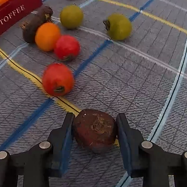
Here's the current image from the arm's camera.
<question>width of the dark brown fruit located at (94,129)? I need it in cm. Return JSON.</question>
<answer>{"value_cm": 3.4}</answer>
